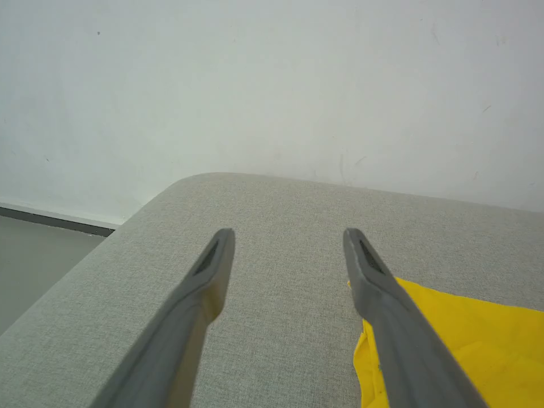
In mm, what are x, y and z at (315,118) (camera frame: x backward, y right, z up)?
(-549, 87, 170)

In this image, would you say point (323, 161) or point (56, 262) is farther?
point (56, 262)

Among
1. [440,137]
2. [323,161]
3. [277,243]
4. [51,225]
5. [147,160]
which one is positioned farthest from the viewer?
[51,225]

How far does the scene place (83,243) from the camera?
1.056 metres

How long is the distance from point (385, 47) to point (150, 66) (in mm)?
472

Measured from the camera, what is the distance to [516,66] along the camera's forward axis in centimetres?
39.5

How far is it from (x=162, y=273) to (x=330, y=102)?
41.1cm

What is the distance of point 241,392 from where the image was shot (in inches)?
8.01

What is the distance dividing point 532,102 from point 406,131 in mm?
207

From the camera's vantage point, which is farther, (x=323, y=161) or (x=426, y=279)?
(x=323, y=161)

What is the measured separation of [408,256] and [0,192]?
1.369m

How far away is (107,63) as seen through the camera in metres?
0.630

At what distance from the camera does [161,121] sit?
2.210ft

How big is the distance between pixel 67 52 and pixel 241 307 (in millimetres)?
726

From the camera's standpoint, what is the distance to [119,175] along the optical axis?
0.826 m

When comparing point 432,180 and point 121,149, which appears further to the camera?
point 121,149

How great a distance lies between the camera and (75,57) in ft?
2.125

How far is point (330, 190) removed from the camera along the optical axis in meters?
0.449

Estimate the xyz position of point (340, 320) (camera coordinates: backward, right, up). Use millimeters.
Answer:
(-238, 58, -100)

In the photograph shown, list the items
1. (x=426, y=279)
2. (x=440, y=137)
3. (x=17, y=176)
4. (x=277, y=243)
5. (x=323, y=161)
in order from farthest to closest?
1. (x=17, y=176)
2. (x=323, y=161)
3. (x=440, y=137)
4. (x=277, y=243)
5. (x=426, y=279)

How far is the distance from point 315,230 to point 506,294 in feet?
0.670

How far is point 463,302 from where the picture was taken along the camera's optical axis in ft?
0.767

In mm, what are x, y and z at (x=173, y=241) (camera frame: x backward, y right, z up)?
(-354, -119, -46)
